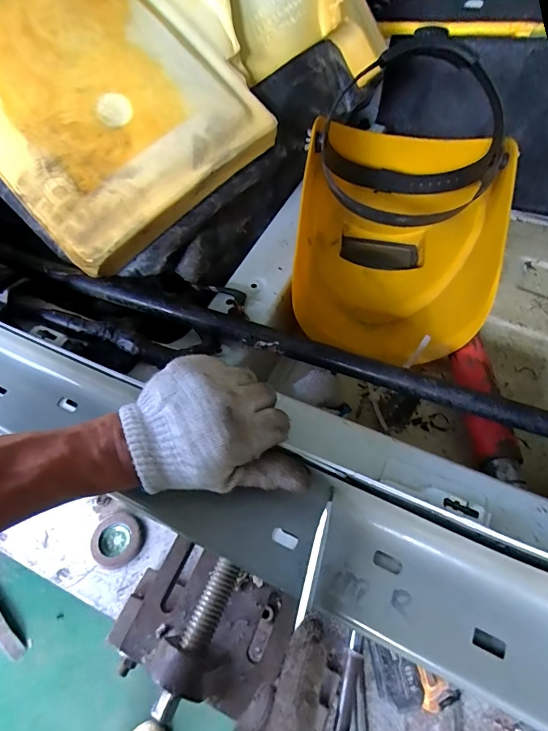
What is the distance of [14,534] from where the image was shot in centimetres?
76.5

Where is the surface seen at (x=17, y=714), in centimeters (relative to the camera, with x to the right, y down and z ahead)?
(-66.4, 90.4, 103.8)

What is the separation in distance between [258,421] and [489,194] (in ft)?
1.34

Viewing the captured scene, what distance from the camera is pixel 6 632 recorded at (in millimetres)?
1145

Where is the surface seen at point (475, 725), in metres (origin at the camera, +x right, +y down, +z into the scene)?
(0.291, 0.520, 0.579)

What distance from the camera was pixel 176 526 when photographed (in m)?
0.30

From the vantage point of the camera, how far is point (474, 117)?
632 millimetres

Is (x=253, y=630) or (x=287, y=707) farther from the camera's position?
(x=253, y=630)

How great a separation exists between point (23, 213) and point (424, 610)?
1.790 ft

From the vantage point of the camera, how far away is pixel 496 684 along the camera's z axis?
253 millimetres

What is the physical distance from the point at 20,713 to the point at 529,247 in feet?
5.12

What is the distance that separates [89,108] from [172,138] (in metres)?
0.09

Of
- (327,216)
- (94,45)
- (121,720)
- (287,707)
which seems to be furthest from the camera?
(121,720)

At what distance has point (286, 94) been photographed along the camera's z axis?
1.703 feet

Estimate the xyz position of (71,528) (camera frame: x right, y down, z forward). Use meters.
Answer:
(-0.382, 0.309, 0.758)

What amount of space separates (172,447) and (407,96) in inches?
26.93

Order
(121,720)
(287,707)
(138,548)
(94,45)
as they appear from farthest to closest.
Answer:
(121,720) > (138,548) > (94,45) > (287,707)

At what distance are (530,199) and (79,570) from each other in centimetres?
99.3

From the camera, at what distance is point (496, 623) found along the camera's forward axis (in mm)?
264

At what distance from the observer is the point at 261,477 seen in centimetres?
28.9

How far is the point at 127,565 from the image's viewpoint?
715 millimetres

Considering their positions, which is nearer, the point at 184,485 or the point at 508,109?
the point at 184,485

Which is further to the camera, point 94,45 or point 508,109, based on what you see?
point 508,109
